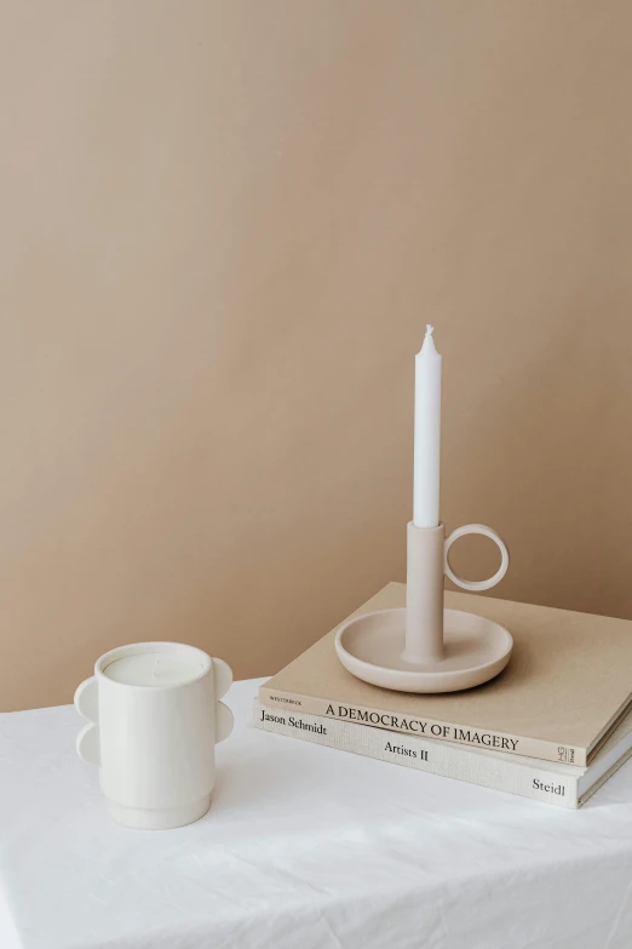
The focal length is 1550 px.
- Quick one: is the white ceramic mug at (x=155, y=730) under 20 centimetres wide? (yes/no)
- yes
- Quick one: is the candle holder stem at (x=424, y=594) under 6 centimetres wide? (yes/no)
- yes
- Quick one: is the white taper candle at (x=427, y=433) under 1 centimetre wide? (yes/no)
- no
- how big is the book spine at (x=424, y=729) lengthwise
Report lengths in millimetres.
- That's around 268 millimetres.
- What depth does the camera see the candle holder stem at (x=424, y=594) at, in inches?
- 52.2 inches or so.
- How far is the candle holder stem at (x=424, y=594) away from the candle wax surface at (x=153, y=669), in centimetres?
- I get 26.7 centimetres.
